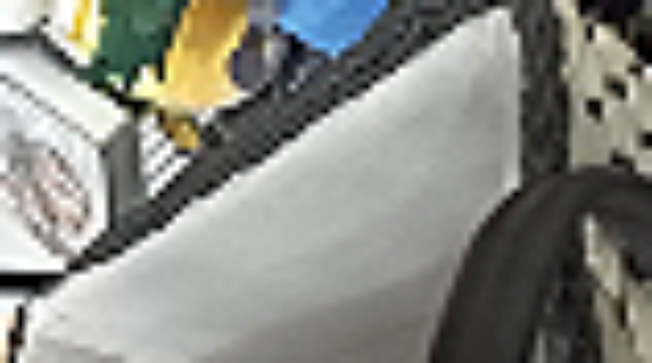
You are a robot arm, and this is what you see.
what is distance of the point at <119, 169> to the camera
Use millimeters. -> About 604 millimeters from the camera.
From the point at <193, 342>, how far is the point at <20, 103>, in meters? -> It comes to 0.293 meters.
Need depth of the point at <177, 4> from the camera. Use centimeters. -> I'd say 43.0 centimeters.
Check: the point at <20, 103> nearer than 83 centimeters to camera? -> Yes
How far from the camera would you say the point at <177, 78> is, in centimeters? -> Looks like 53.2 centimeters.
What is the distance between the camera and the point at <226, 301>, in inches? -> It's 15.0 inches away.
